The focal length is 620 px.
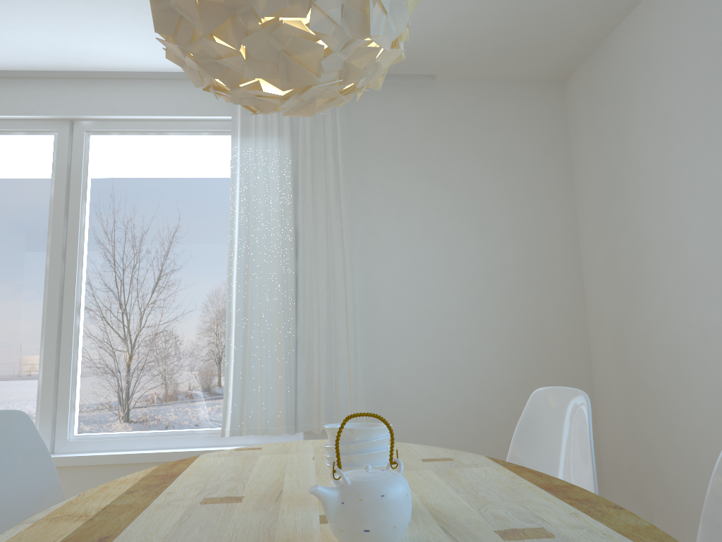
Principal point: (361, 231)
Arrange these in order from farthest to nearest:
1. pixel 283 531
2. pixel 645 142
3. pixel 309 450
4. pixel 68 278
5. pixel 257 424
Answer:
pixel 68 278
pixel 257 424
pixel 645 142
pixel 309 450
pixel 283 531

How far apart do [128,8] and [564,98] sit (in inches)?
103

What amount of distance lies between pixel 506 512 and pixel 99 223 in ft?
10.3

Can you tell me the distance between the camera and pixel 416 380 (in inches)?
141

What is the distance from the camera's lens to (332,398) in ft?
11.3

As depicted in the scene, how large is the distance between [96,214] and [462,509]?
309 cm

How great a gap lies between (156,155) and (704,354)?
3.09 m

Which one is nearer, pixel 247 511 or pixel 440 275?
pixel 247 511

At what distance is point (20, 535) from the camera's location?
1.16 meters

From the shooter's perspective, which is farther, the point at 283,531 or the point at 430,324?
the point at 430,324

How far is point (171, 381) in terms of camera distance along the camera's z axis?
355cm

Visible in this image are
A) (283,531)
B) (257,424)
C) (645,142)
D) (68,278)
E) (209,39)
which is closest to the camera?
(283,531)

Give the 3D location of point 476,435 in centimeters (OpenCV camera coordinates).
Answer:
(66, 116, 355)

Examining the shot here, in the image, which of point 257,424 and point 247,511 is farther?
point 257,424

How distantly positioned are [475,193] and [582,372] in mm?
1232

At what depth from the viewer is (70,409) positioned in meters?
3.46

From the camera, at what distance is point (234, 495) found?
1.43m

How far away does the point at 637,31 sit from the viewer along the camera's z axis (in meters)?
3.15

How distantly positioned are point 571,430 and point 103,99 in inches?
123

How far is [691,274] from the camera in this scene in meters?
2.73

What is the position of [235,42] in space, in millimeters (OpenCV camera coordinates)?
(-252, -380, 1255)

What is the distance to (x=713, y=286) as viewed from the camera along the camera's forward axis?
8.48 feet

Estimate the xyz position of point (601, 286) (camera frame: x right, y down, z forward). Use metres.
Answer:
(1.37, 0.31, 3.55)
